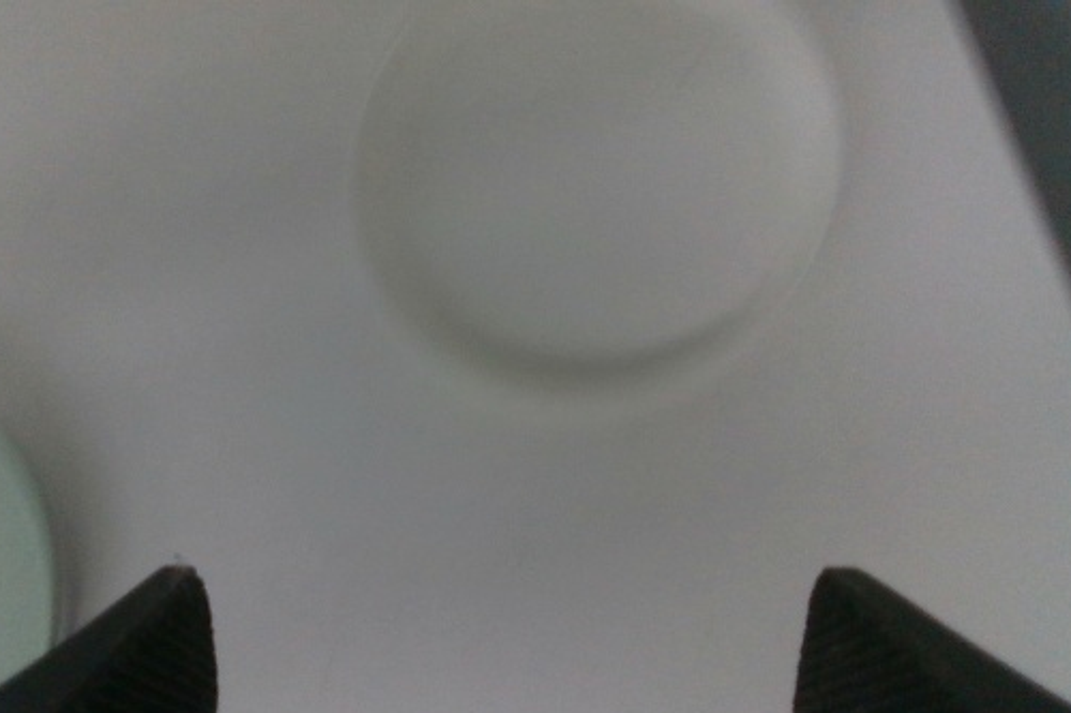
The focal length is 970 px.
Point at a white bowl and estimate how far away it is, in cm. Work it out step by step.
Pixel: (598, 183)
Edges: (358, 196), (834, 196)
Span in the image = 834 - 358 = 476 px
Actual span ≈ 18.5 cm
Depth = focal length × actual span / span in the image = 970 × 18.5 / 476 = 37.7 cm
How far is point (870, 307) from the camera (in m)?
0.361
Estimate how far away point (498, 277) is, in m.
0.392
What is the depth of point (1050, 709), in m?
0.083
